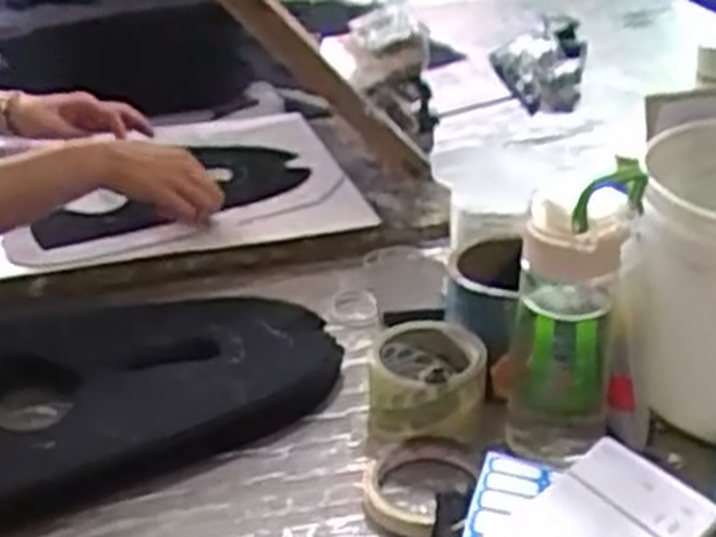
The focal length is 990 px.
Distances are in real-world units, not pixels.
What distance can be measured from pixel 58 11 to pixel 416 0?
89.5 centimetres

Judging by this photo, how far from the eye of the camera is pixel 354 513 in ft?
2.27

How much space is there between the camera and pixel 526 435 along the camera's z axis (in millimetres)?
754

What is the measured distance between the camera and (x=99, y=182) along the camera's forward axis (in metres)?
0.96

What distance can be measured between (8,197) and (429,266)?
1.326 feet

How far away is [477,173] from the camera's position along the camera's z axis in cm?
87.7

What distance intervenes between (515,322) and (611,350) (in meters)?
0.08

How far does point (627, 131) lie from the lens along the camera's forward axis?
1329 millimetres

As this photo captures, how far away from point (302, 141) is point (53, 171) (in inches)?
13.65

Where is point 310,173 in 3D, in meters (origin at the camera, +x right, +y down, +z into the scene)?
(-0.053, -0.107, 1.112)

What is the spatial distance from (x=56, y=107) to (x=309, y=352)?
515 millimetres

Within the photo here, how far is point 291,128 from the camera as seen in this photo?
1.23 m

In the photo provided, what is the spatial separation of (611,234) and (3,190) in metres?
0.56

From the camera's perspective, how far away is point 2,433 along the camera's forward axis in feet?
2.36

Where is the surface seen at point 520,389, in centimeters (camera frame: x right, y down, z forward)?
(12.9, 9.6, 77.7)

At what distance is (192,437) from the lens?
72.5cm

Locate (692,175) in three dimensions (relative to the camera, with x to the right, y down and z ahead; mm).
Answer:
(279, -78, 817)

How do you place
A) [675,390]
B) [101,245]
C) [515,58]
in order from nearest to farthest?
[675,390] → [101,245] → [515,58]

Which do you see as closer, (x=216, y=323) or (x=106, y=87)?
(x=216, y=323)

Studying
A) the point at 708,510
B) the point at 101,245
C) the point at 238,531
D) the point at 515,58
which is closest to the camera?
the point at 708,510

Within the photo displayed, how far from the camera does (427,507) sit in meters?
0.68

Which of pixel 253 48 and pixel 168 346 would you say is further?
pixel 253 48

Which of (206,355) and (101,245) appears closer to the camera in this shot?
(206,355)
